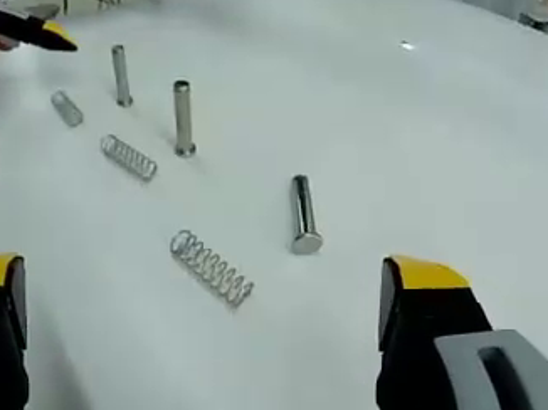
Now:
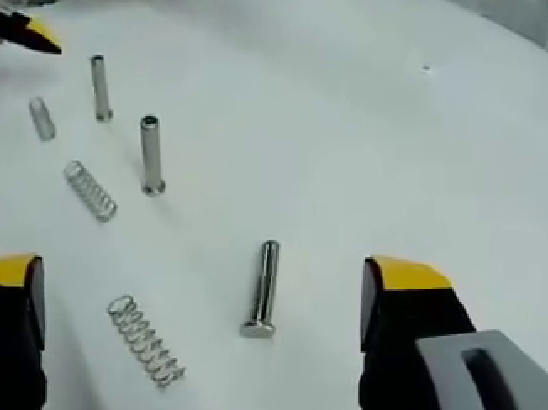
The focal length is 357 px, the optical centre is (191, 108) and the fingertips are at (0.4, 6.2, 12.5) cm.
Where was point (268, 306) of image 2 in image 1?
[310, 221]
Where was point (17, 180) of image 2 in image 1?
[53, 160]
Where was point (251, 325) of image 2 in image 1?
[301, 237]
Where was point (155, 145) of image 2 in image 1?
[186, 108]
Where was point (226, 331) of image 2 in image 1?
[278, 251]
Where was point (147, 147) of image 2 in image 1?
[179, 109]
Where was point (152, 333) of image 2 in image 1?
[216, 258]
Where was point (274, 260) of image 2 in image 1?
[306, 188]
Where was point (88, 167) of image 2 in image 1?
[122, 138]
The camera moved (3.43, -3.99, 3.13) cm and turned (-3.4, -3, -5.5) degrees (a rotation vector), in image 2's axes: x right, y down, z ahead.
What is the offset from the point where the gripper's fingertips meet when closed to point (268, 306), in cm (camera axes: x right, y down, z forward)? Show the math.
Same point in image 1: (310, 221)
Lens distortion: too large to triangulate
Depth by eye ≈ 16.3 cm
Right of the camera ≈ 4.0 cm
Down from the camera ≈ 10.4 cm
Offset = (right, down, depth) − fingertips = (4.0, 10.4, 16.3) − (0.4, 6.2, 12.5) = (3.6, 4.2, 3.8) cm
Between the fingers? no
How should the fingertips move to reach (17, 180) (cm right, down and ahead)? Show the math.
Same point in image 1: (53, 160)
Lens distortion: too large to triangulate
Depth by eye ≈ 24.9 cm
Right of the camera ≈ -13.4 cm
Down from the camera ≈ 5.6 cm
Offset = (right, down, depth) − fingertips = (-13.4, 5.6, 24.9) − (0.4, 6.2, 12.5) = (-13.8, -0.6, 12.4) cm
Between the fingers? no
